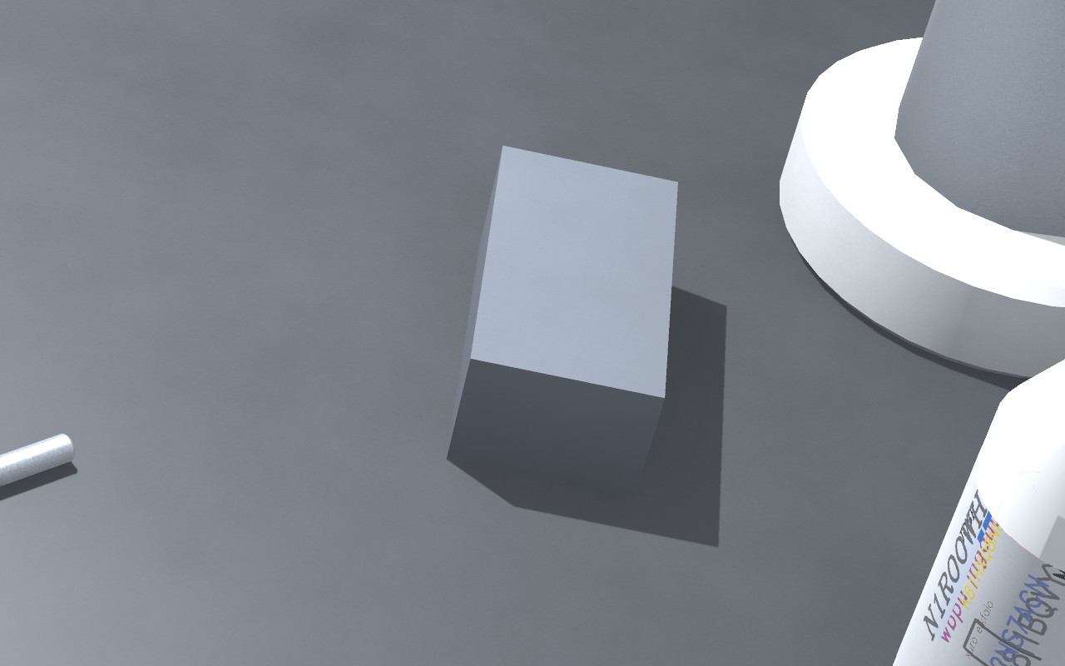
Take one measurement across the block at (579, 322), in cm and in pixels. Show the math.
True size ≈ 5.4 cm
Edges: (471, 301), (667, 340)
Size in the image = √((667 - 471)² + (340 - 301)²) = 200 px
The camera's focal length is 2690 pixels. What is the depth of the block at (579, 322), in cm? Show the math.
Depth = focal length × true size / size in the image = 2690 × 5.4 / 200 = 72.6 cm
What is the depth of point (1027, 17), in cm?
75.5
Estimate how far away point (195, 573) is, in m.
0.67
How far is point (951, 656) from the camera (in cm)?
64.1
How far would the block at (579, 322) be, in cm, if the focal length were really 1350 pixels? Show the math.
Depth = focal length × true size / size in the image = 1350 × 5.4 / 200 = 36.5 cm
